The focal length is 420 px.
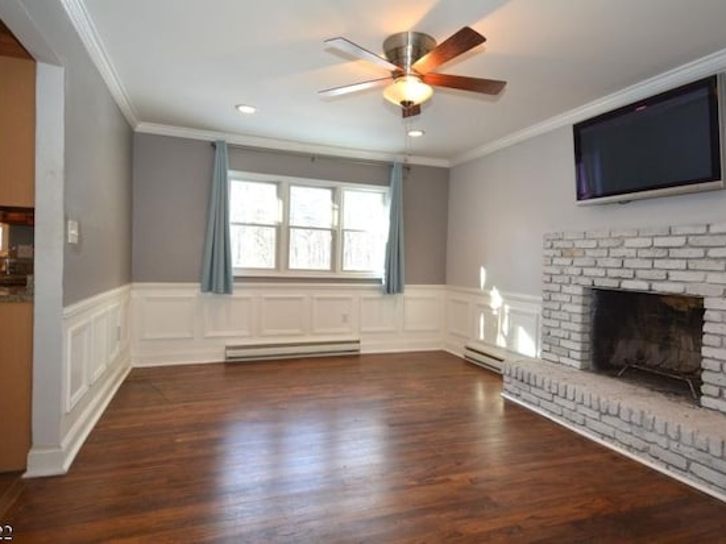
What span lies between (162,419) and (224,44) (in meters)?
2.66

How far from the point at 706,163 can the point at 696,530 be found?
2.13m

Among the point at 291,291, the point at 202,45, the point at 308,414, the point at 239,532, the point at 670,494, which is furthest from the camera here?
the point at 291,291

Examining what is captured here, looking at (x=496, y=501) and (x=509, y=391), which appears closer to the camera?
(x=496, y=501)

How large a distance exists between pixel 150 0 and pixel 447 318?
15.3 ft

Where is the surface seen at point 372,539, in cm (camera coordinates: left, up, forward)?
(-4, -116, 183)

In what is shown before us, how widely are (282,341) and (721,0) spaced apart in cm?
457

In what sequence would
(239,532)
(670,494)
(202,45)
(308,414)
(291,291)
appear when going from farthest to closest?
(291,291) → (308,414) → (202,45) → (670,494) → (239,532)

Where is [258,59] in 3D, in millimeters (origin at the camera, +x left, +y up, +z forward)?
(730, 1487, 2955)

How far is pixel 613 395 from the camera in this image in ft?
9.72

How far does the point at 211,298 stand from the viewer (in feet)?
15.7

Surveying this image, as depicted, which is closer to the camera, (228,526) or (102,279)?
(228,526)

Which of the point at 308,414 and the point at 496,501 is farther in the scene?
the point at 308,414

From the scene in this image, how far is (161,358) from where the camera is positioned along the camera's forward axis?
460cm

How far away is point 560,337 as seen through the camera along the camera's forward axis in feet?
12.5

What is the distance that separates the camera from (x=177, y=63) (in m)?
3.05

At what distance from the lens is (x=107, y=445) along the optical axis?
2.64 metres

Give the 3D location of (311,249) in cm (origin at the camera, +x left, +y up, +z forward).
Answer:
(64, 28, 526)

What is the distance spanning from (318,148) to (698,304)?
4023 mm

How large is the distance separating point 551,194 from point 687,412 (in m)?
2.19

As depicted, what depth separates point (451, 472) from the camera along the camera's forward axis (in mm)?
2437

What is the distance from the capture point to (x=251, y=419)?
3.15 metres

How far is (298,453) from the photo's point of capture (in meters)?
2.62
